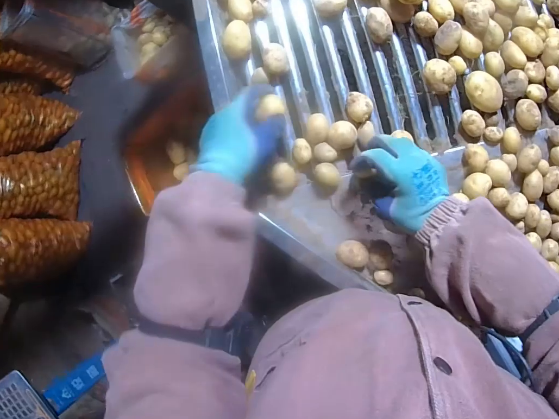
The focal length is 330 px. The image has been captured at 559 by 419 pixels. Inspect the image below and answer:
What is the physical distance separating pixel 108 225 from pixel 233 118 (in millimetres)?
1440

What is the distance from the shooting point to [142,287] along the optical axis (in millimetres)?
319

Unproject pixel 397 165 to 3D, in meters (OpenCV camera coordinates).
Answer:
(0.127, -0.048, 0.343)

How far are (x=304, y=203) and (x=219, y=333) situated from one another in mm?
230

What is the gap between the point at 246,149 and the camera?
35.8 centimetres

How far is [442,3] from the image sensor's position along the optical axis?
0.353 m

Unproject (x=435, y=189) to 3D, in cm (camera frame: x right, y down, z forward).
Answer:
(17.2, -2.3, 34.1)

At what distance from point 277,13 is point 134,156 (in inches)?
19.11

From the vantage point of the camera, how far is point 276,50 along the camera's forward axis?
0.423 meters

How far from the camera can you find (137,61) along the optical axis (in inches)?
27.52

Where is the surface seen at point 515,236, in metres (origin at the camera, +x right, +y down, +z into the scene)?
(0.243, 0.029, 0.282)

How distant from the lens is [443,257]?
0.316 meters

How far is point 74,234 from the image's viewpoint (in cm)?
139.3

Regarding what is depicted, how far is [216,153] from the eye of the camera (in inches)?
13.98

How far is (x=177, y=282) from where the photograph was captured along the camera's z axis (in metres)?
0.311

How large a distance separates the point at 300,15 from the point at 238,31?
97 mm
